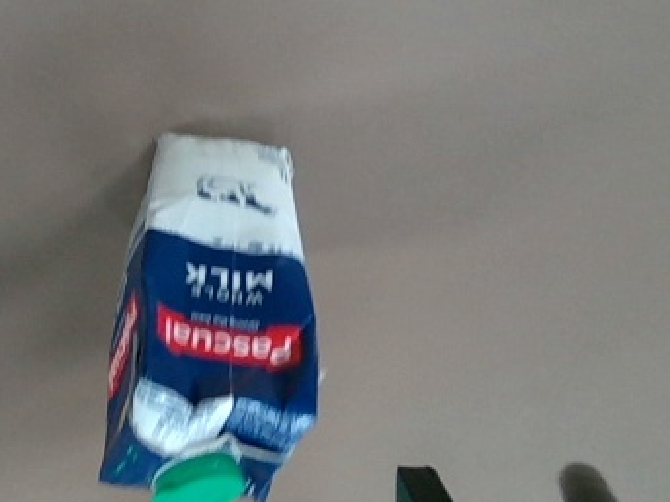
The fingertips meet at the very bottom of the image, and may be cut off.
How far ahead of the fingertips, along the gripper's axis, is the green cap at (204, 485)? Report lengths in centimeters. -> Approximately 9.3 cm.
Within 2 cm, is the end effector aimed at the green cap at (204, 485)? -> No.
